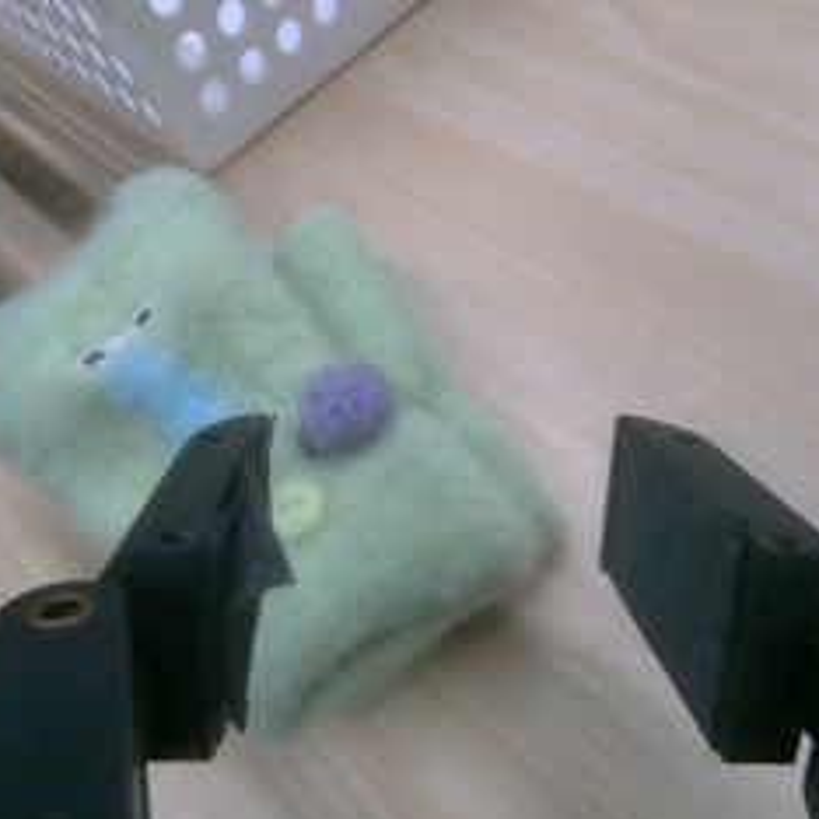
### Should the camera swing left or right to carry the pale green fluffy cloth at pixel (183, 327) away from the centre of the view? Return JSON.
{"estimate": "right"}

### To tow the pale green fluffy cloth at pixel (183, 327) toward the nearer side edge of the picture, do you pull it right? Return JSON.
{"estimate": "no"}

